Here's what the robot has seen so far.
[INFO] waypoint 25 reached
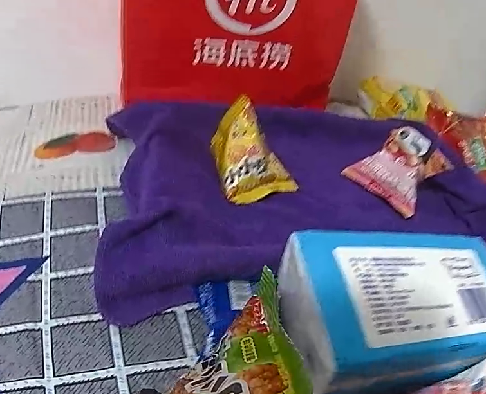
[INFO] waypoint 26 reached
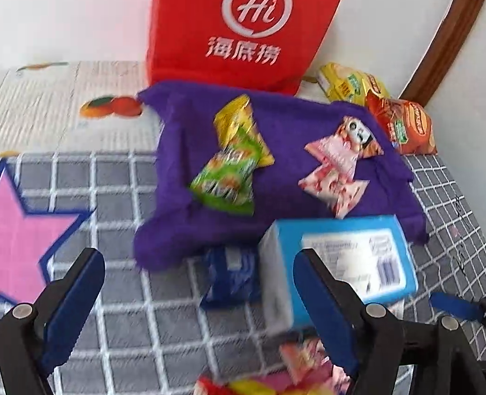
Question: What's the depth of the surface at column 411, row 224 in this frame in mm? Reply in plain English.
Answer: 333 mm, roughly.

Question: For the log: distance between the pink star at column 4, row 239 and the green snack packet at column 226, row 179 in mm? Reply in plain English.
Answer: Straight line: 222 mm.

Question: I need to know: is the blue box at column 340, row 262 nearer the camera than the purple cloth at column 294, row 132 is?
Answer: Yep.

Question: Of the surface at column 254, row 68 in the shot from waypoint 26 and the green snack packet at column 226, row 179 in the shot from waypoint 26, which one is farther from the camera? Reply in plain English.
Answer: The surface at column 254, row 68 in the shot from waypoint 26 lies farther out.

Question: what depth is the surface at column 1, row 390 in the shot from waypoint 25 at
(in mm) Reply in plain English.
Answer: 171 mm, roughly.

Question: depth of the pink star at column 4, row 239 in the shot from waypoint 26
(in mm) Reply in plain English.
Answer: Approximately 196 mm.

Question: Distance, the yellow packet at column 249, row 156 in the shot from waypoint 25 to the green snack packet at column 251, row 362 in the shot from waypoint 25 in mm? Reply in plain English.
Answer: It's about 233 mm.

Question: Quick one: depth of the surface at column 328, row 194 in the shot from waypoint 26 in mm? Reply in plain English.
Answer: I'd say 325 mm.

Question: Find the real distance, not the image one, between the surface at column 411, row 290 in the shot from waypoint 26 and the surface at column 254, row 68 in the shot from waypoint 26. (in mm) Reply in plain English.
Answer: About 328 mm, straight-line.

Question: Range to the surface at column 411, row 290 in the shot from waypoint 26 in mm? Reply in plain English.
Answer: Depth: 245 mm.

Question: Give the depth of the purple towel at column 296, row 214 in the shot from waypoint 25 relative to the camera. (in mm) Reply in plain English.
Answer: 324 mm.

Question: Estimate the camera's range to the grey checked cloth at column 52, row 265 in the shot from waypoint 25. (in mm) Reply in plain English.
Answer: Its depth is about 247 mm.

